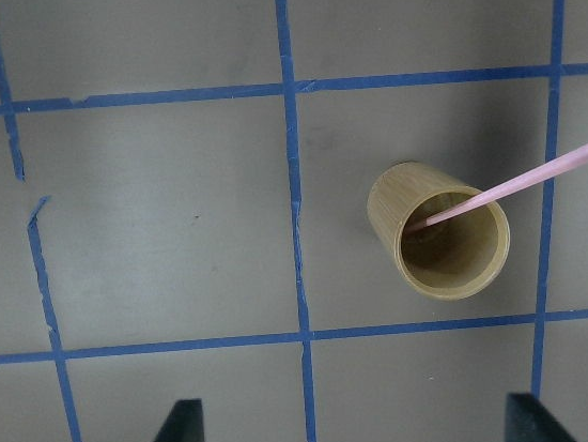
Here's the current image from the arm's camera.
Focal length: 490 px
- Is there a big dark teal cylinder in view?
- No
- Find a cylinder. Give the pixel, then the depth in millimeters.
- [441, 238], 443 mm
